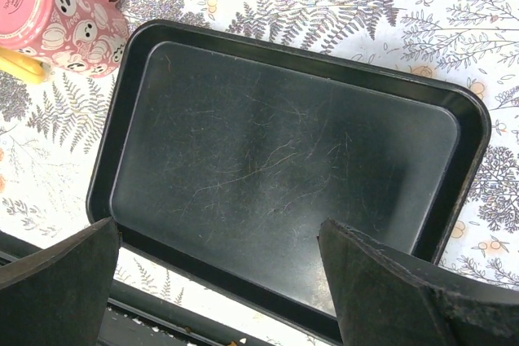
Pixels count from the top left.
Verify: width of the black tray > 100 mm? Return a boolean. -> True
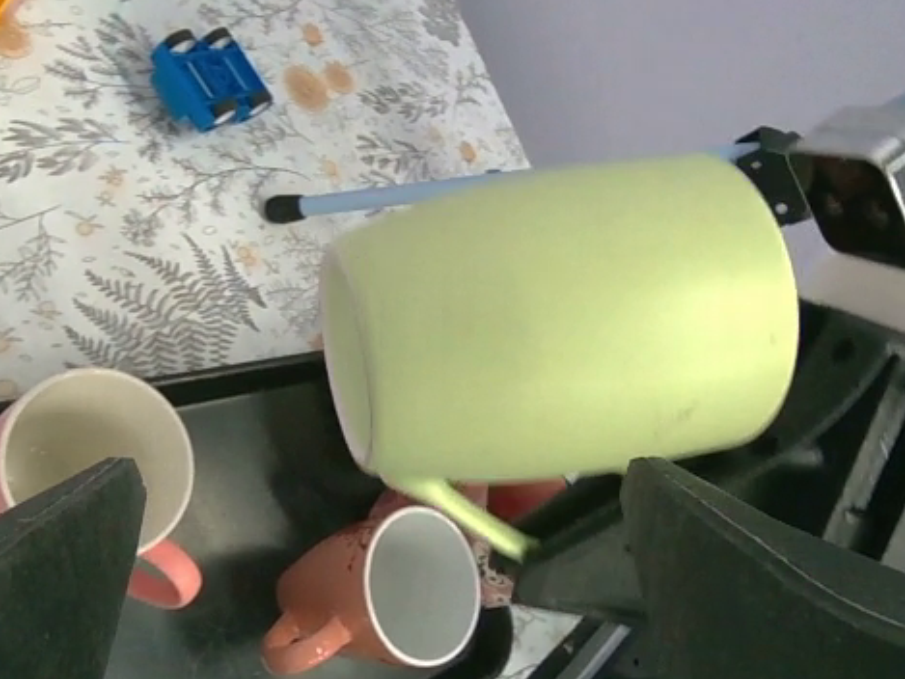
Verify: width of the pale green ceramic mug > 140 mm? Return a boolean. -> False
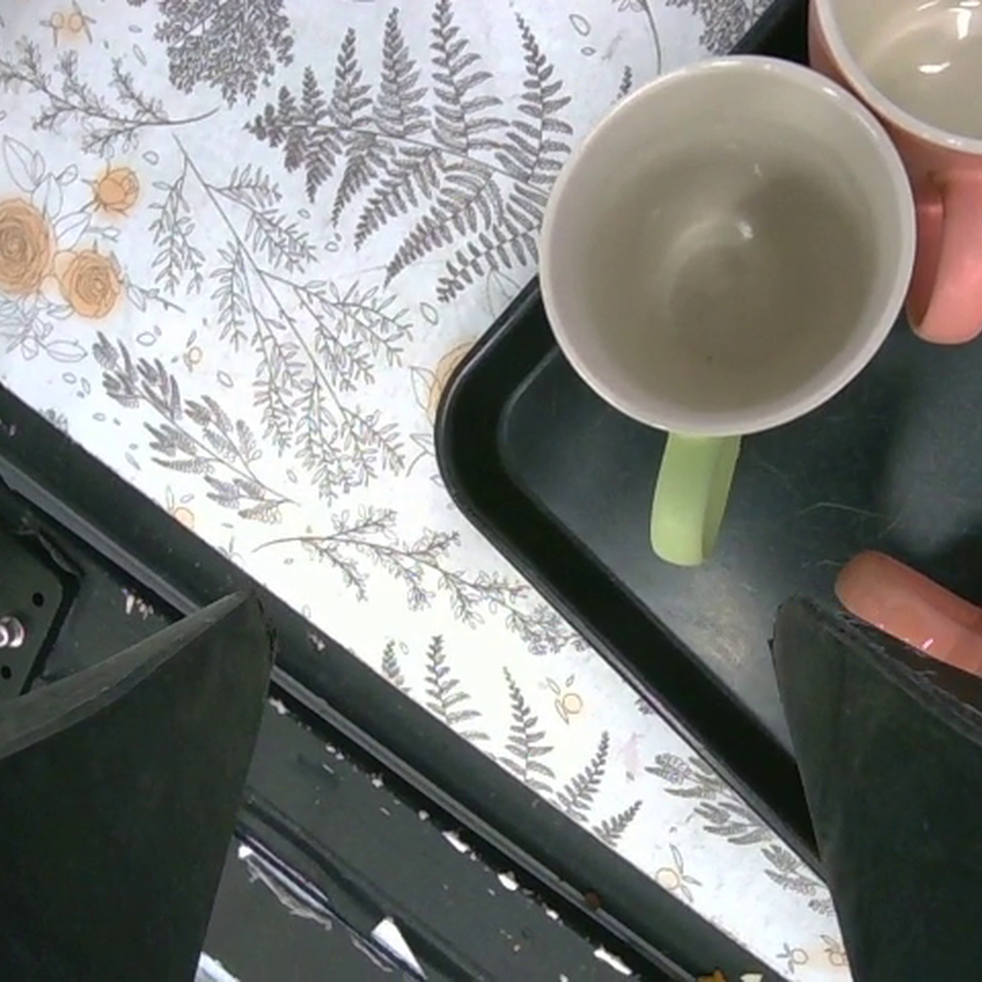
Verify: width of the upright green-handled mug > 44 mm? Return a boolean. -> True
